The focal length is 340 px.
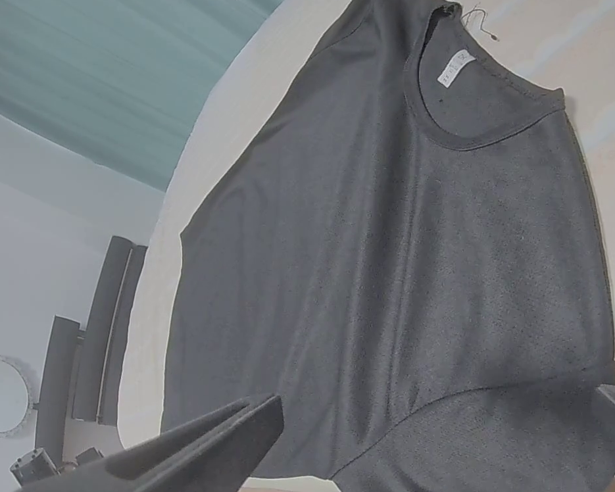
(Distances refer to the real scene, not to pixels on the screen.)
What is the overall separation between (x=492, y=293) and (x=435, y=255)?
44mm

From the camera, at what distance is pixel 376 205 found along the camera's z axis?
229 mm

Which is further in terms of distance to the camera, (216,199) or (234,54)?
(234,54)

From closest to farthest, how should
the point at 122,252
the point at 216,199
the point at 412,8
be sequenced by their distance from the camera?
the point at 412,8, the point at 216,199, the point at 122,252

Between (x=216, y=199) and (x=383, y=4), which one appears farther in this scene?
(x=216, y=199)

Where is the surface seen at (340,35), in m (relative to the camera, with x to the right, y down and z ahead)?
(0.026, -0.253, 0.375)

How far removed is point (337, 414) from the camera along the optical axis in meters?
0.204

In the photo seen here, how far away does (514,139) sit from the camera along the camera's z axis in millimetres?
156

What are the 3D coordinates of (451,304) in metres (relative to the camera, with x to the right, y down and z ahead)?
(0.071, 0.031, 0.161)

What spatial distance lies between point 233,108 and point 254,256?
621 millimetres

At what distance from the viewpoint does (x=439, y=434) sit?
0.143 metres

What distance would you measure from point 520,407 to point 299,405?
0.536 ft

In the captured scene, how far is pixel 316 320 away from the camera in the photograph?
25.2 cm

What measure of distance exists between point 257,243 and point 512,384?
307 mm

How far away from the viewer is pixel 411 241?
19.7 centimetres

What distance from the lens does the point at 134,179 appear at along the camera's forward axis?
2.661m

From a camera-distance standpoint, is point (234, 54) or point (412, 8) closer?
point (412, 8)

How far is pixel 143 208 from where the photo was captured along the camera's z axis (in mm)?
2626

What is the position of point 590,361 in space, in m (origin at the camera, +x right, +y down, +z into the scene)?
(0.104, 0.048, 0.096)

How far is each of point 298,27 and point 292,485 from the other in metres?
0.821

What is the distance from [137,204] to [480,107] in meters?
2.799

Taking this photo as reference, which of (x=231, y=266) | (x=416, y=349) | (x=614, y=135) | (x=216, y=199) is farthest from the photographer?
(x=216, y=199)

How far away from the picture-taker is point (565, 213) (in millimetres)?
121
